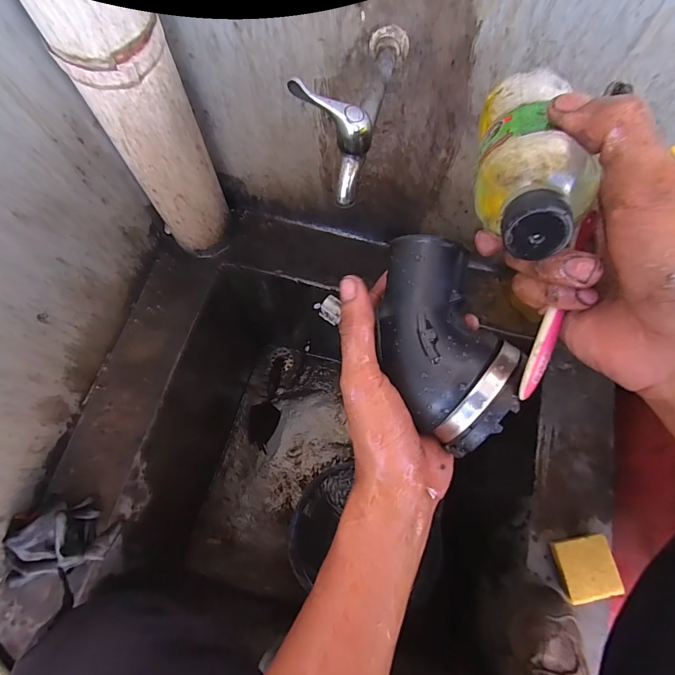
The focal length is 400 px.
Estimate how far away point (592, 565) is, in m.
0.533
